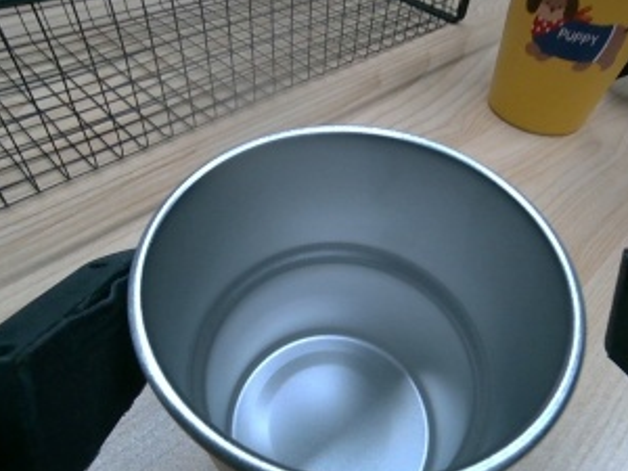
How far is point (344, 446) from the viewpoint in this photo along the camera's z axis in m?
0.124

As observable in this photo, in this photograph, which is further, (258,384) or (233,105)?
(233,105)

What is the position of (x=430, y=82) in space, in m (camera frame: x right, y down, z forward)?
(0.076, -0.099, 0.292)

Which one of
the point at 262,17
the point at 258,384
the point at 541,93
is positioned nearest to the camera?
the point at 258,384

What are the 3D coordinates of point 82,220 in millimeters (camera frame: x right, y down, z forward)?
(-98, -6, 198)

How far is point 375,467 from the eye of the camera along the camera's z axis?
12.1cm

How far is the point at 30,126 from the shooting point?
237 millimetres

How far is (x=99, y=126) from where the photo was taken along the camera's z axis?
0.795 ft

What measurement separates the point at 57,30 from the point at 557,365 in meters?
0.357

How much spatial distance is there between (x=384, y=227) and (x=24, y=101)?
0.754 ft

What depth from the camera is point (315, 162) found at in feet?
0.359

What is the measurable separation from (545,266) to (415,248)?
37 mm

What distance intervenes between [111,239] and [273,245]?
0.338 feet

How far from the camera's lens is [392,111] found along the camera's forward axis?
266 millimetres

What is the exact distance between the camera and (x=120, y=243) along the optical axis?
0.190 m

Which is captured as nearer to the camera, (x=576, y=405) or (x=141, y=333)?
(x=141, y=333)

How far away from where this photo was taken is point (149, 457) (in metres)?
0.136

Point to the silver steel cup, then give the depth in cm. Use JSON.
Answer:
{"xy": [354, 321], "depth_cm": 13.6}
